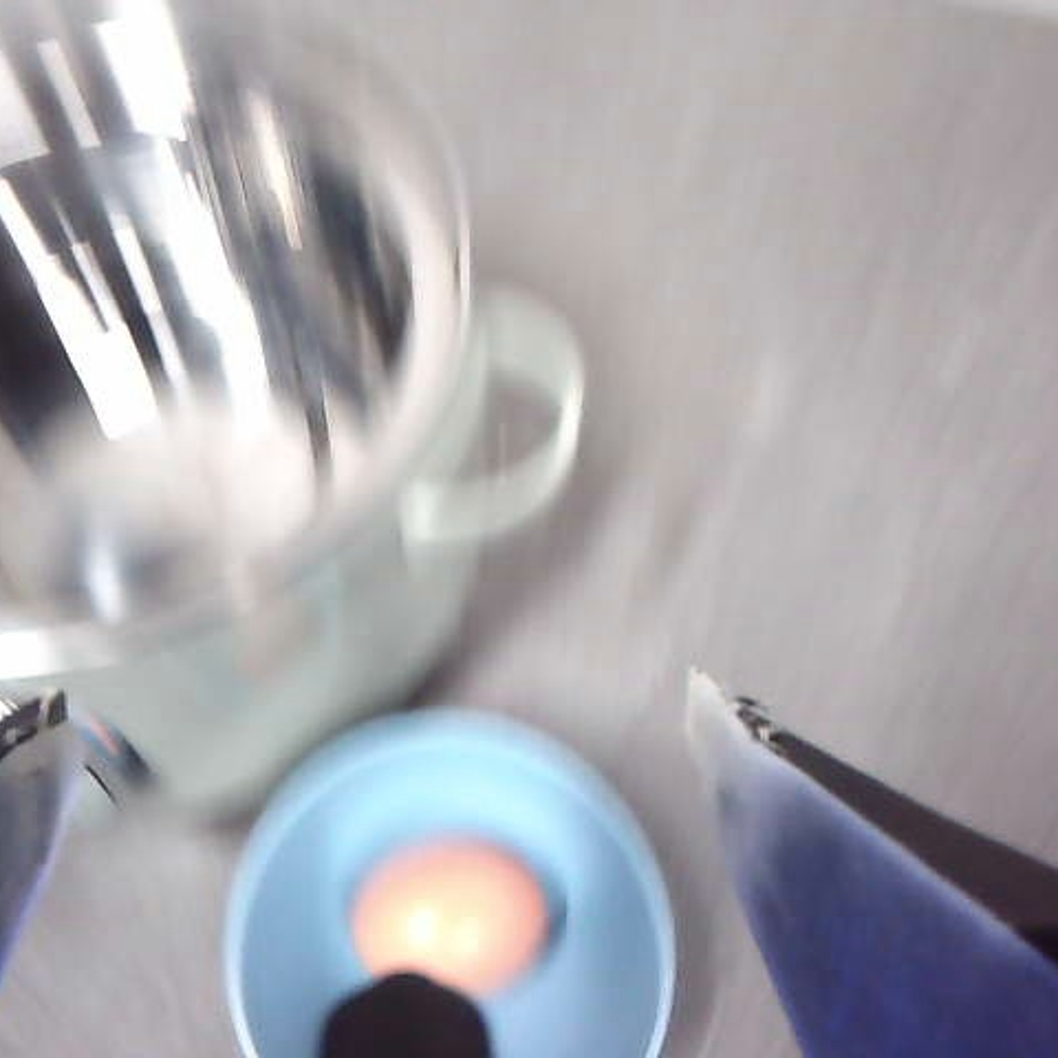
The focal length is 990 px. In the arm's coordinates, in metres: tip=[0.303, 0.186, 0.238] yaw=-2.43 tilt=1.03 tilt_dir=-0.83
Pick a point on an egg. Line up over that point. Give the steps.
Egg: at (452, 909)
Going straight down, the gripper lands at: (410, 1036)
Offset right in the image ≈ 0.013 m
Offset up in the image ≈ 0.031 m
Image right, in the arm's axes = (cos(yaw), sin(yaw)) = (cos(-2.43), sin(-2.43)) = (-0.757, -0.653)
Image up, in the arm's axes = (-sin(yaw), cos(yaw)) = (0.653, -0.757)
Move = offset right × image right + offset up × image up = 0.013 × (-0.757, -0.653) + 0.031 × (0.653, -0.757) = (0.010, -0.032) m
Target = tip + move = (0.303, 0.186) + (0.010, -0.032) = (0.313, 0.154) m
Length of the move = √(0.010² + (-0.032)²) = 0.034 m
Lined up to begin with (within 0.02 m)? 0.034 ≥ 0.02, so no
